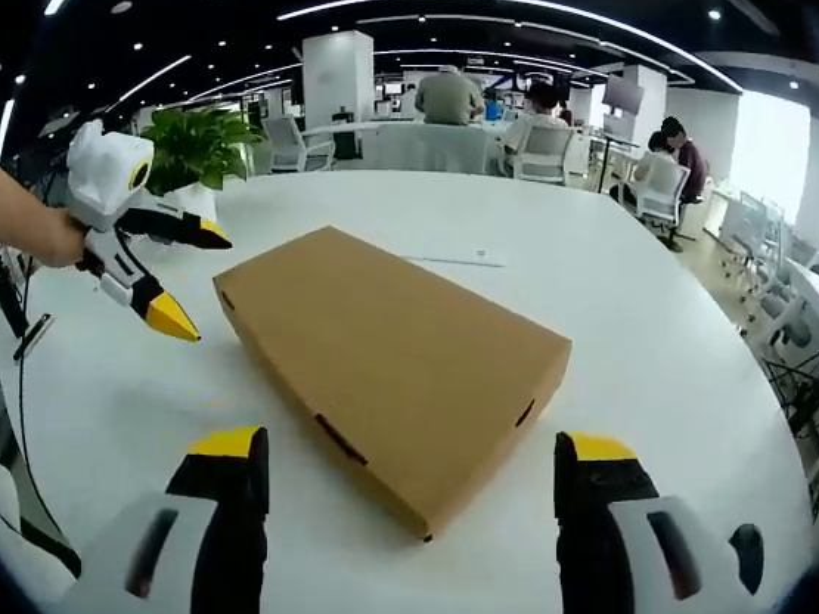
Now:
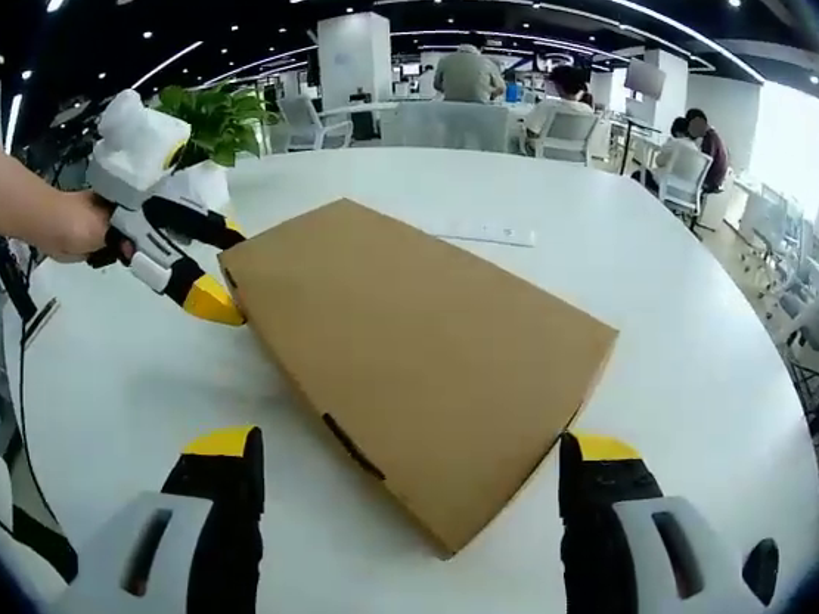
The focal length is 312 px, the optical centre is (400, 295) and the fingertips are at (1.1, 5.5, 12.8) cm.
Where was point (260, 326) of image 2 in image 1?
[258, 340]
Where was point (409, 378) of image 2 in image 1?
[386, 384]
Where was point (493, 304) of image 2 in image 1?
[459, 321]
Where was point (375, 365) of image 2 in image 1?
[357, 373]
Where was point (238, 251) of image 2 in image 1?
[233, 275]
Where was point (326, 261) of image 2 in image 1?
[315, 288]
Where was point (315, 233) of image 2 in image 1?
[302, 259]
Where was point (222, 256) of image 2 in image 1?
[218, 279]
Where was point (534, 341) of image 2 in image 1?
[493, 351]
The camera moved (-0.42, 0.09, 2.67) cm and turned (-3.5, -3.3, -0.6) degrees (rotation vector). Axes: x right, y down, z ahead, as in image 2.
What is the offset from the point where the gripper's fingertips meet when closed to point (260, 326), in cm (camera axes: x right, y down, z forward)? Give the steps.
Same point in image 1: (258, 340)
Lens distortion: too large to triangulate
Depth by eye ≈ 17.9 cm
Right of the camera ≈ -8.7 cm
Down from the camera ≈ 2.0 cm
Offset = (right, down, depth) − fingertips = (-8.7, 2.0, 17.9) − (1.1, 5.5, 12.8) = (-9.8, -3.5, 5.1) cm
Would closing now pinch that exact spot? no
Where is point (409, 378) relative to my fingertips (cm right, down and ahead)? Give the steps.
Same point in image 1: (386, 384)
Lens distortion: too large to triangulate
Depth by eye ≈ 14.1 cm
Right of the camera = (x − centre x) × depth / focal length = (409 − 400) × 14.1 / 312 = 0.4 cm
Down from the camera = (y − centre y) × depth / focal length = (378 − 295) × 14.1 / 312 = 3.8 cm
Offset = (right, down, depth) − fingertips = (0.4, 3.8, 14.1) − (1.1, 5.5, 12.8) = (-0.7, -1.7, 1.3) cm
Would closing now pinch that exact spot? maybe
